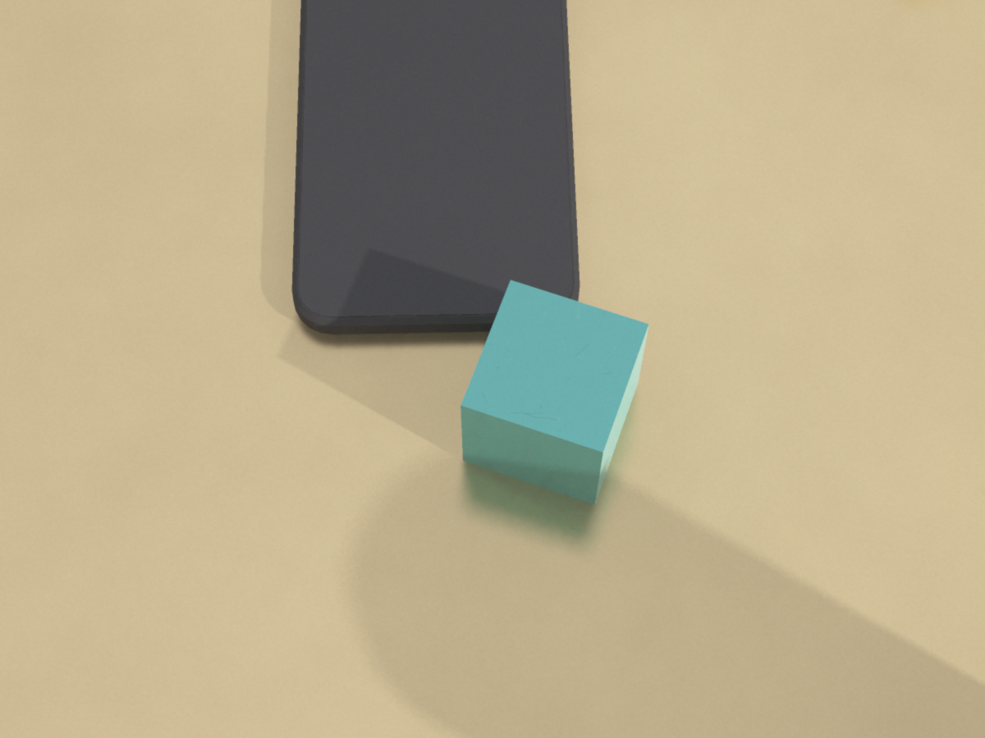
What's the range from the camera to pixel (569, 222)?
A: 46.6cm
B: 23.6cm
A
Give me the range from the camera to pixel (404, 51).
A: 127.8cm
B: 48.9cm
C: 79.1cm
B
depth of pixel (410, 119)
A: 88.1cm
B: 48.0cm
C: 161.7cm
D: 26.1cm
B
Quick one: depth of pixel (435, 198)?
A: 94.7cm
B: 46.9cm
C: 191.1cm
D: 385.7cm
B
Camera distance of pixel (517, 109)?
A: 48.1cm
B: 26.5cm
A
